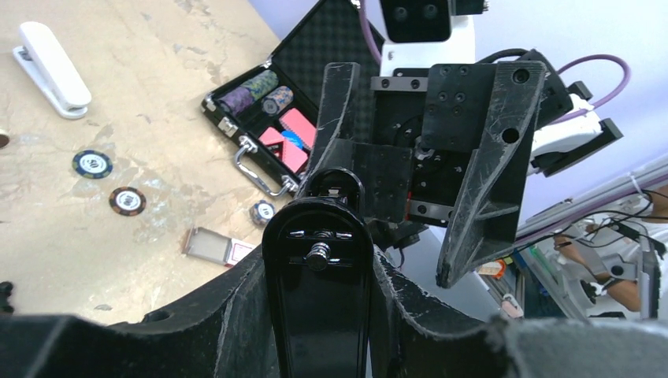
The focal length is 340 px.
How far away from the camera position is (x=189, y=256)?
1.422 feet

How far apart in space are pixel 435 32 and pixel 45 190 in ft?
1.373

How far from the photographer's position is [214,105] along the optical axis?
1.785 ft

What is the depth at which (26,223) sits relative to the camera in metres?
0.338

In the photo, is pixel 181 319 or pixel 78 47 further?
pixel 78 47

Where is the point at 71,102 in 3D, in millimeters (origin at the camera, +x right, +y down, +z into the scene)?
(-315, -105, 393)

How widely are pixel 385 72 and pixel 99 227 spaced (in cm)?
36.0

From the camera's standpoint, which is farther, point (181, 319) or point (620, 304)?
point (620, 304)

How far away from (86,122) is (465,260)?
1.585 feet

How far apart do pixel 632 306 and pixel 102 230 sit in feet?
4.953

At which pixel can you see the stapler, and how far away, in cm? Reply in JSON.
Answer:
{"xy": [318, 315], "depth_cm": 12.9}

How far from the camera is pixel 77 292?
1.108ft

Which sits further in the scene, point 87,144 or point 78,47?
point 78,47

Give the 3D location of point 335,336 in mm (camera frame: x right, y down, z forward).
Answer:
(-1, 57, 134)

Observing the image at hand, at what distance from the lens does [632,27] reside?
0.615 meters

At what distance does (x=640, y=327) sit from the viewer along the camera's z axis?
1.30 inches

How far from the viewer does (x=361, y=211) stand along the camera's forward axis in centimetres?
15.6

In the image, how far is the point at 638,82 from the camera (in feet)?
2.108
